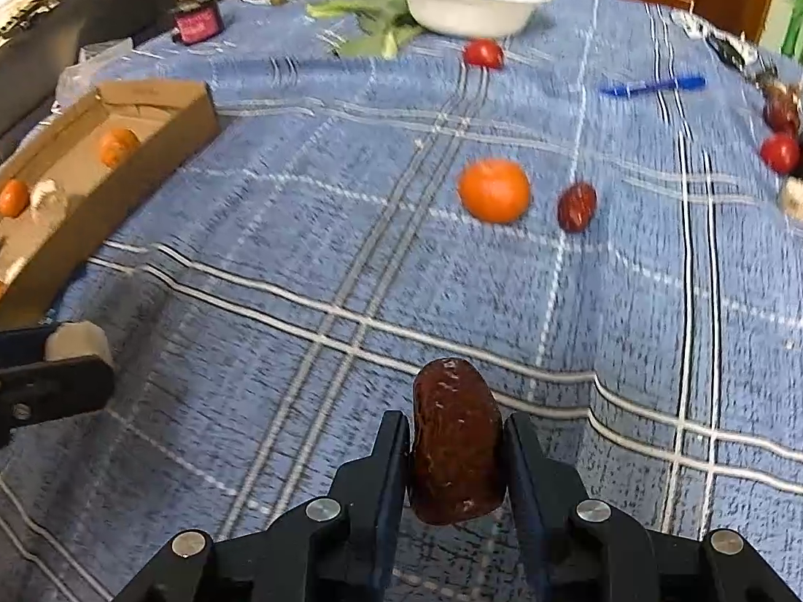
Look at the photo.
Question: If the gripper drifted off the blue pen seen at (652, 84) and ended up over the wrinkled dark red date seen at (456, 441), which way did it drift, left or right?
(a) right (b) left
Answer: b

Question: If fog creeps into the image from the top edge, which of the red tomato seen at (482, 53) or the loose orange seen at (493, 189) is swallowed first?
(a) the loose orange (b) the red tomato
Answer: b

Question: Suppose a radar at the camera lens pinged once. Would the echo off the loose orange seen at (493, 189) arrive after the echo off the blue pen seen at (652, 84)?
(a) no (b) yes
Answer: a

Question: If you covered the half of the photo that doesn't show the small date seen at (577, 206), which half would stay visible, left or right?
(a) left (b) right
Answer: b

Question: Is pulling the wrinkled dark red date seen at (456, 441) to the left in the photo a way to move it away from the blue pen seen at (652, 84)?
(a) no (b) yes
Answer: b

